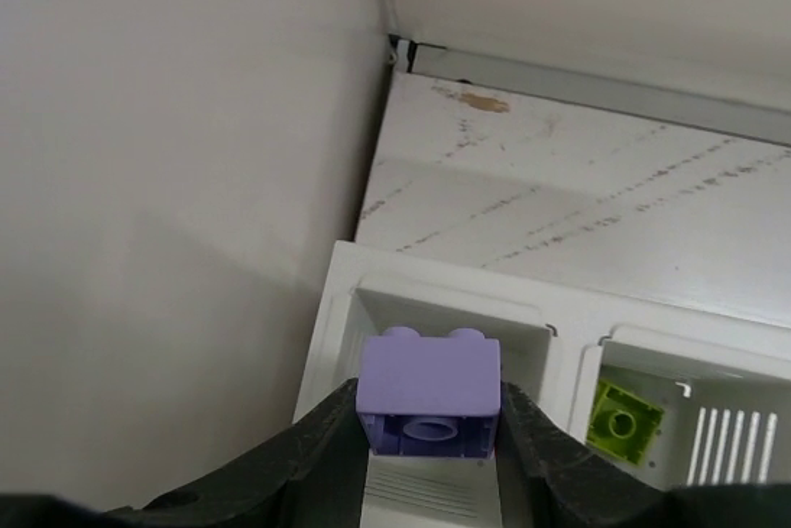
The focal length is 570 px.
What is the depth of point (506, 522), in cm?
10.9
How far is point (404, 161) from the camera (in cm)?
34.4
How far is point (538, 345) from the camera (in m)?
0.211
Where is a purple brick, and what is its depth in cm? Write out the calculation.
Pixel: (427, 399)
Edge pixels: (358, 390), (499, 394)
Size in the image = √((499 - 358)² + (394 - 390)²) = 141 px
Real size ≈ 3.1 cm
Depth = focal length · real size / size in the image = 570 · 3.1 / 141 = 12.5 cm
